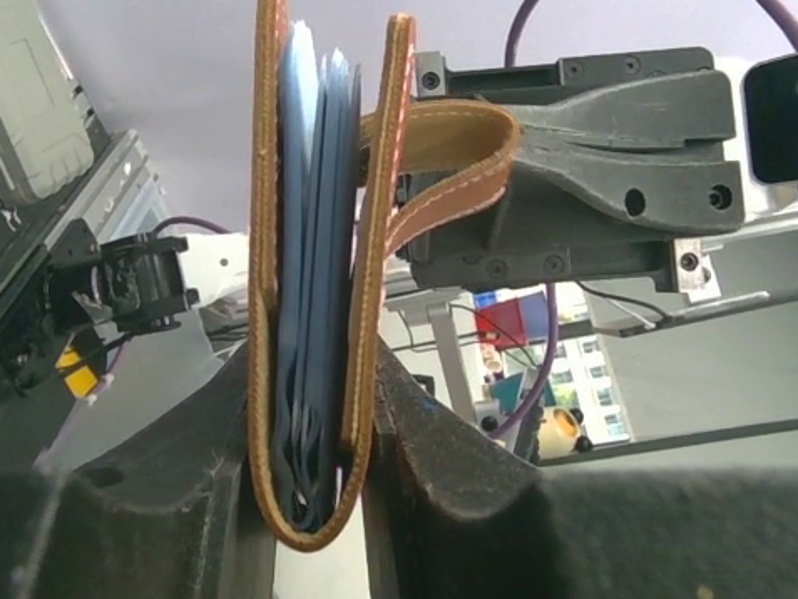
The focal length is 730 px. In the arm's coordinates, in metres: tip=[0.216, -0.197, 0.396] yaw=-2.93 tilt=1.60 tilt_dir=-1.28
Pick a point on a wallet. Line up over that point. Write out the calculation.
Wallet: at (455, 138)
Going straight down, the gripper lands: left of the image
Error right in the image ≈ -0.025 m (measured in the arm's xy plane; from this camera angle, the point appears right of the landing spot)
Error up in the image ≈ 0.019 m
Image right, in the arm's axes = (cos(yaw), sin(yaw)) = (cos(-2.93), sin(-2.93)) = (-0.978, -0.210)
Image up, in the arm's axes = (-sin(yaw), cos(yaw)) = (0.210, -0.978)
Move = error right × image right + error up × image up = -0.025 × (-0.978, -0.210) + 0.019 × (0.210, -0.978) = (0.028, -0.013) m
Target = tip + move = (0.216, -0.197) + (0.028, -0.013) = (0.244, -0.210) m
Distance to move = √(0.028² + (-0.013)²) = 0.031 m
Lined up before the move (within 0.02 m)? 0.031 ≥ 0.02, so no
